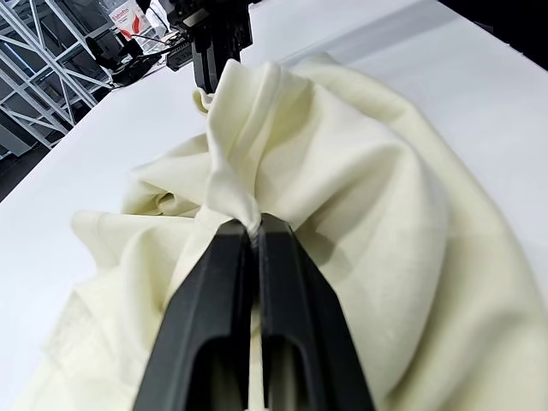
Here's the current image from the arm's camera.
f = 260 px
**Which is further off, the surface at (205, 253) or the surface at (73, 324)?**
the surface at (73, 324)

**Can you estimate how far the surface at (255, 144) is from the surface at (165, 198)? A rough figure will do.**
7 centimeters

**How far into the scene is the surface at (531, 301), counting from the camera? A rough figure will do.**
7 centimeters

